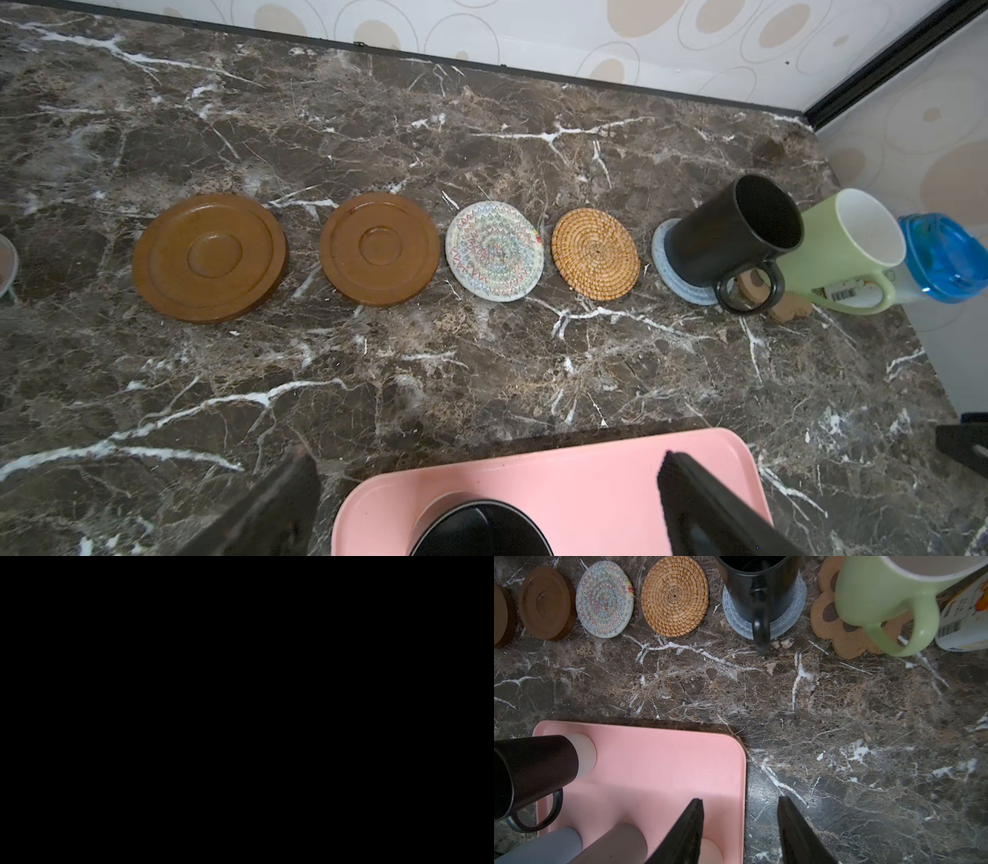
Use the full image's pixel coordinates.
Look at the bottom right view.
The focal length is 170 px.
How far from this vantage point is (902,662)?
206 mm

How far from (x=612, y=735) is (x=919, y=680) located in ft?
1.427

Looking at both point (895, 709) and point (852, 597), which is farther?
point (895, 709)

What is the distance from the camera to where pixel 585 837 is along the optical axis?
0.312m

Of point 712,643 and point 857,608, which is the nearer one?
point 857,608

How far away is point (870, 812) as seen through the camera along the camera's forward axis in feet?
0.729

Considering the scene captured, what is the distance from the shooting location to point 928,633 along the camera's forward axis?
119mm

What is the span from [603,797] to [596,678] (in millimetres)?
191

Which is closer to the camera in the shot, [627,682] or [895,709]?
[895,709]

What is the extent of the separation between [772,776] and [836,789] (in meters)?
0.084

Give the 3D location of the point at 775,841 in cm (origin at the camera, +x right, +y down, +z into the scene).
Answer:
(5.0, 17.9, 24.8)

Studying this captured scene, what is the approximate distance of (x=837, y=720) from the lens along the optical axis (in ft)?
0.732

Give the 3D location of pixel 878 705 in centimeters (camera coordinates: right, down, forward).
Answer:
(16.9, -0.5, 21.3)

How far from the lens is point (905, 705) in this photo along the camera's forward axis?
20.8 centimetres

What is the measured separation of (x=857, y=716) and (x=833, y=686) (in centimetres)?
4.6

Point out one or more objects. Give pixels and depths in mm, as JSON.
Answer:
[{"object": "paw coaster", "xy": [828, 616], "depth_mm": 213}]

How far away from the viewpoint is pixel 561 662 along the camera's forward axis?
0.300 meters

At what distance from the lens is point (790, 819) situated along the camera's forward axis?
2.93 inches
